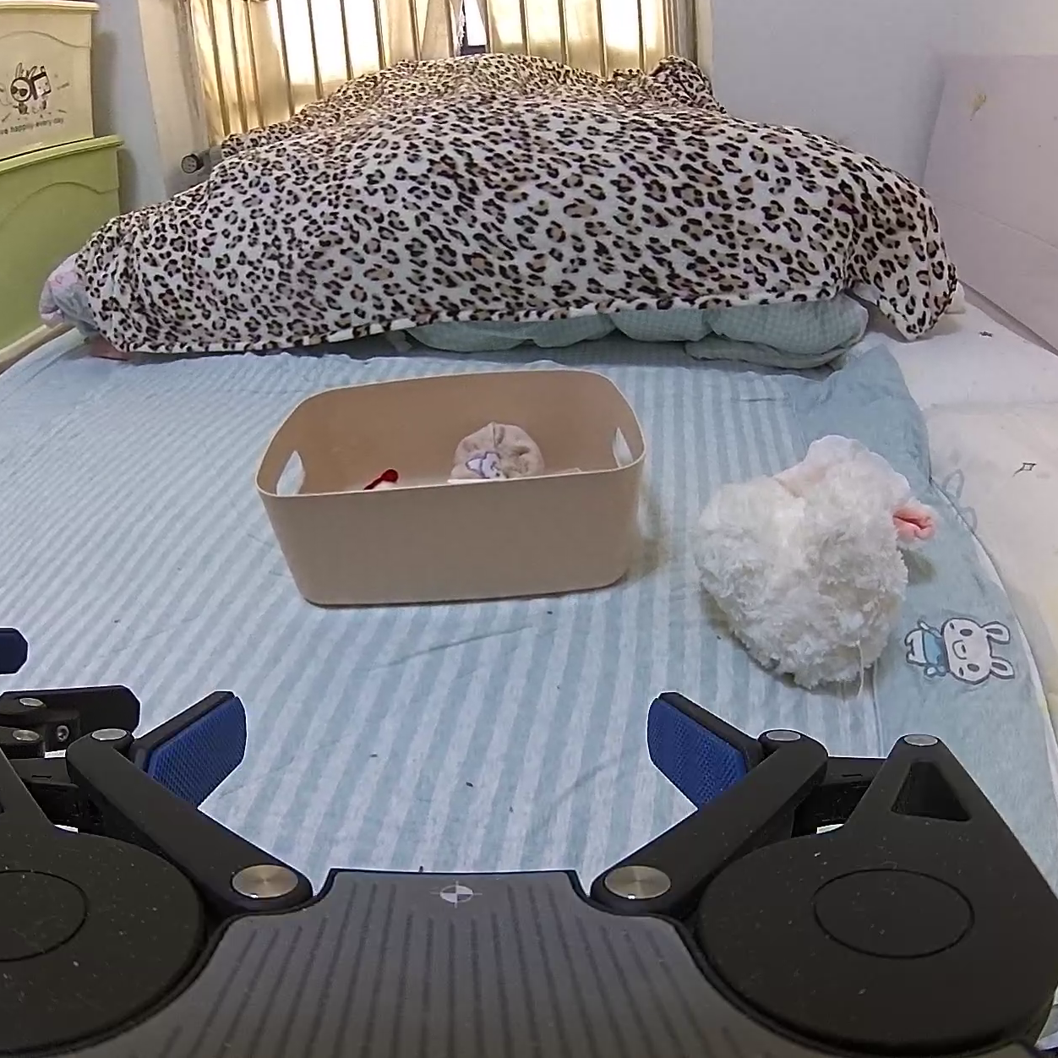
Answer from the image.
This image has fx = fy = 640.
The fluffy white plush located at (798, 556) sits 371 millimetres from the camera.
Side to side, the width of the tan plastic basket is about 268 millimetres.
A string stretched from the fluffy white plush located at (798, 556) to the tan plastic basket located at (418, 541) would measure 263 millimetres.
